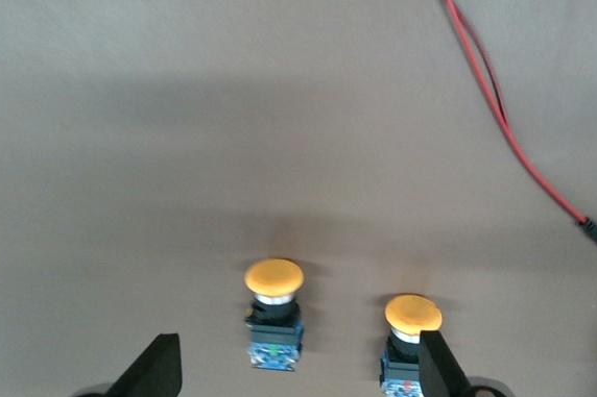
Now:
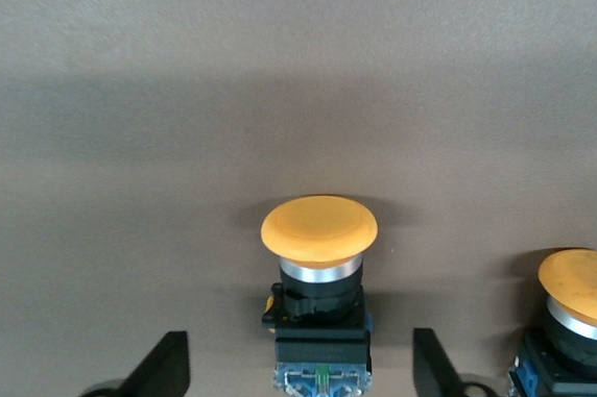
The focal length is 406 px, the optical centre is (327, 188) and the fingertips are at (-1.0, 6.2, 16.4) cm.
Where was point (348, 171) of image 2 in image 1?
[293, 248]
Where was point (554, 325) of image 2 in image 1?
[392, 333]
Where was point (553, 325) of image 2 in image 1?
[391, 333]
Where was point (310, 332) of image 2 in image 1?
[268, 327]
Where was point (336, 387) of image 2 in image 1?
[280, 357]
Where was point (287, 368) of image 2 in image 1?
[255, 345]
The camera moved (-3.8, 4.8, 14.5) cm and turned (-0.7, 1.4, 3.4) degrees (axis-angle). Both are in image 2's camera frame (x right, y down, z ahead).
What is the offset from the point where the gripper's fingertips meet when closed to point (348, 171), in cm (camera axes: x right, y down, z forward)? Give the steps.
Same point in image 1: (293, 248)
Lens distortion: small
With the camera's turn undone = (293, 248) rotated by (0.7, -1.4, -3.4) degrees = (287, 245)
Parallax in y = 245 - 171 = 74 px
Pixels from centre = 245 - 188 = 57 px
Depth = (focal length · move down - pixels from centre · move ahead) / parallax = (406 · 4.8 - 57 · 14.5) / 74 = (1948.8 - 826.5) / 74 = 1122.3 / 74 = 15.2 cm
Right of the camera = (x - centre x) · depth / focal length = (348 - 327) · 15.2 / 406 = 0.8 cm
Down from the camera = (y - centre y) · depth / focal length = (171 - 188) · 15.2 / 406 = -0.6 cm
Offset = (right, down, depth) - fingertips = (0.8, -0.6, 15.2) - (-1.0, 6.2, 16.4) = (1.8, -6.8, -1.2) cm
Is that point where the fingertips would close? no
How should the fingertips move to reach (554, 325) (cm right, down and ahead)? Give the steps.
Same point in image 1: (392, 333)
Lens distortion: small
With the camera's turn undone = (392, 333) rotated by (0.7, -1.4, -3.4) degrees = (390, 323)
Parallax in x = 390 - 554 = -164 px
Pixels from centre = 390 - 327 = 63 px
Depth = (focal length · move right - pixels from centre · move ahead) / parallax = (406 · (-3.8) - 63 · 14.5) / (-164) = (-1542.8 - 913.5) / (-164) = -2456.3 / (-164) = 15.0 cm
Right of the camera = (x - centre x) · depth / focal length = (554 - 327) · 15.0 / 406 = 8.4 cm
Down from the camera = (y - centre y) · depth / focal length = (325 - 188) · 15.0 / 406 = 5.1 cm
Offset = (right, down, depth) - fingertips = (8.4, 5.1, 15.0) - (-1.0, 6.2, 16.4) = (9.4, -1.1, -1.4) cm
Is that point where the fingertips would close? no
